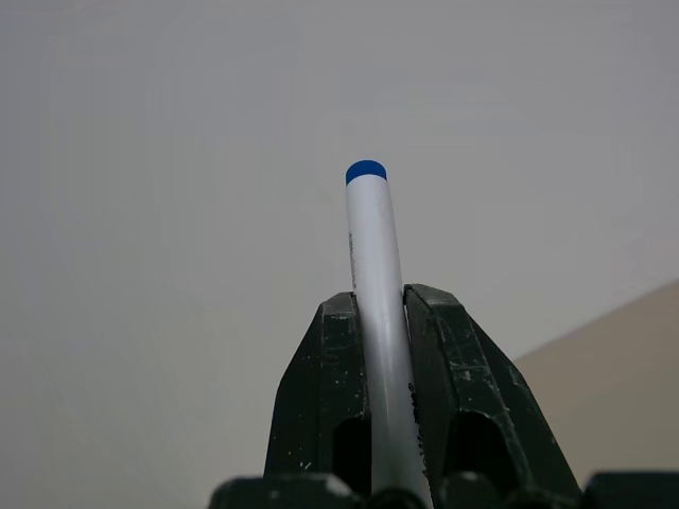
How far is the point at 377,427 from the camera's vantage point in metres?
0.080

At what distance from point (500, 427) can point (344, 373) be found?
0.93 inches

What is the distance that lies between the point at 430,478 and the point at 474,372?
0.071 ft

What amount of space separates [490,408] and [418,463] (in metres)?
0.024

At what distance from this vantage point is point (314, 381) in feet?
0.220

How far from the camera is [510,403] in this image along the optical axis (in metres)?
0.061

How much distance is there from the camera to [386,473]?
0.247 feet

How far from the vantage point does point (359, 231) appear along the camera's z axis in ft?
0.357

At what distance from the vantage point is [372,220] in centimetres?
10.9

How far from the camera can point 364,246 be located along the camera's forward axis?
105 mm

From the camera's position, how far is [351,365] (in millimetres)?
68

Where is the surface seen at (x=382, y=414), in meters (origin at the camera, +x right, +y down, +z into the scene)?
(0.008, 0.030, 0.081)

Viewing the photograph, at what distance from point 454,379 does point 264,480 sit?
3.1 centimetres

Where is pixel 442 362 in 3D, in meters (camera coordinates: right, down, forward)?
(0.016, 0.017, 0.067)

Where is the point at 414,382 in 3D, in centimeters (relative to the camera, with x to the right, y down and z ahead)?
(1.5, 2.5, 8.4)

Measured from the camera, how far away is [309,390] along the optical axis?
2.58 inches
